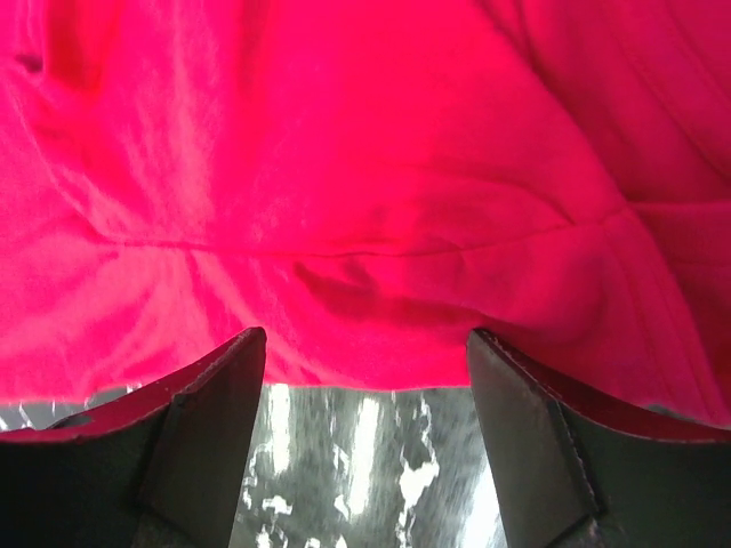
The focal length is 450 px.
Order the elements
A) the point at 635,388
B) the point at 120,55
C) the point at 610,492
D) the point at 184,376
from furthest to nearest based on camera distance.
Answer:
the point at 120,55, the point at 635,388, the point at 184,376, the point at 610,492

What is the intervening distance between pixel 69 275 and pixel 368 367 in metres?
0.17

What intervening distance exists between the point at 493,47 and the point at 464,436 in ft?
0.44

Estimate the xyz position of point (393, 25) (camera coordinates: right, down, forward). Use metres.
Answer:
(0.007, -0.071, 0.124)

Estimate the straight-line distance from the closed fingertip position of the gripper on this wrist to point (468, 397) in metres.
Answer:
0.05

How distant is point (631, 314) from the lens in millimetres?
123

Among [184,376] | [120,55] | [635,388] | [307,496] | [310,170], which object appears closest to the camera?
[184,376]

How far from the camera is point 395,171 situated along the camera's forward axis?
5.39 inches

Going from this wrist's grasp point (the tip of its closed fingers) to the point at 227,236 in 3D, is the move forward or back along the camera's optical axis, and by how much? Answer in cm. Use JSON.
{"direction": "forward", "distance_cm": 2.4}

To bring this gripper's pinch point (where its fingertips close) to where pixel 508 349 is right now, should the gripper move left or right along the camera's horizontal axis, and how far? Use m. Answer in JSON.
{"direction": "right", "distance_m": 0.039}

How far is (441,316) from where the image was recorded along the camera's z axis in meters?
0.15

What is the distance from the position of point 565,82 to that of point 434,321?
78mm

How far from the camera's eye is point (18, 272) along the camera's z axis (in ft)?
0.80

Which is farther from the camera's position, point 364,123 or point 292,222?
point 292,222

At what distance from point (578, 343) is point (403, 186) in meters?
0.07

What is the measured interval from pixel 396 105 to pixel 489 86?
27mm

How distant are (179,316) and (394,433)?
0.11 meters

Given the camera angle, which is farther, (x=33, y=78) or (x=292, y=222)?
(x=33, y=78)

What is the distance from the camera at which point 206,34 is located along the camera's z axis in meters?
0.15

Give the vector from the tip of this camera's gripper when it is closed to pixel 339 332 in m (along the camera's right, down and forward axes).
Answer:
(-0.009, 0.000, 0.011)

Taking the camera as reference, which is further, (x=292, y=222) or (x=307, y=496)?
(x=307, y=496)

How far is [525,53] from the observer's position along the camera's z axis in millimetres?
115

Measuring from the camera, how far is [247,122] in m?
0.15

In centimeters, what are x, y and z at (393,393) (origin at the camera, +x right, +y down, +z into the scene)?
(0.9, 4.6, 18.0)

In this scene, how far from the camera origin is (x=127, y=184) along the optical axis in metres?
0.19

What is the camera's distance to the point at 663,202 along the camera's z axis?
0.11m

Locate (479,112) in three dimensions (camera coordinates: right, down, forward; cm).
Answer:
(3.0, -4.6, 12.4)
